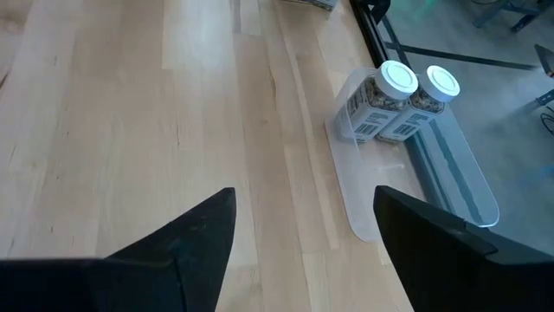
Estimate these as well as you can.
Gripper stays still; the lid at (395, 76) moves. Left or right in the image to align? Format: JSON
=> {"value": "left"}
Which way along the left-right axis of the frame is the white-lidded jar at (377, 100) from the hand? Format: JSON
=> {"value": "right"}
